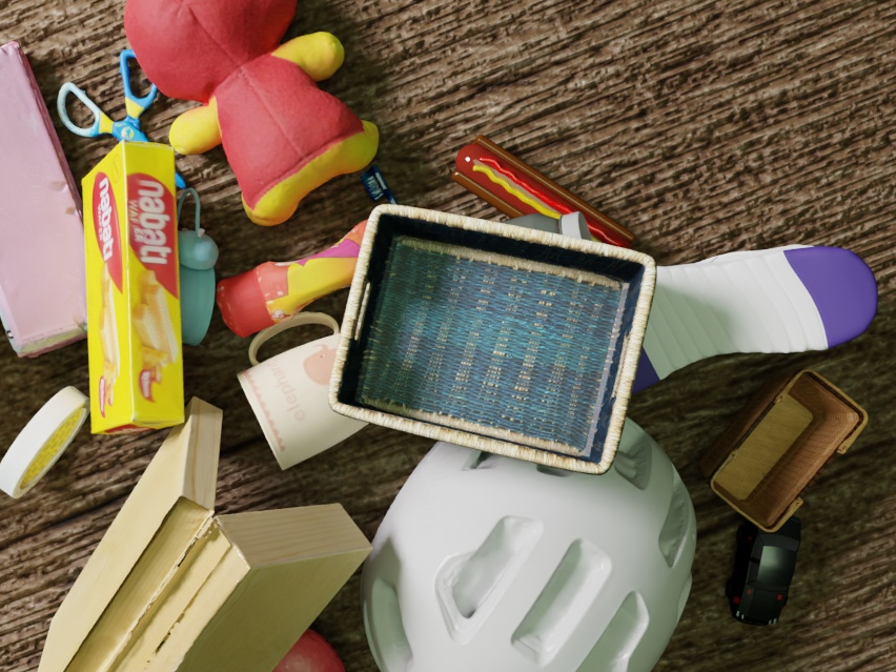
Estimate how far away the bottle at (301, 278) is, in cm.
73.1
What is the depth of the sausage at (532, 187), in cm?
73.6
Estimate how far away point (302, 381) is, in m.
0.697
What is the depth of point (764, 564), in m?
0.730
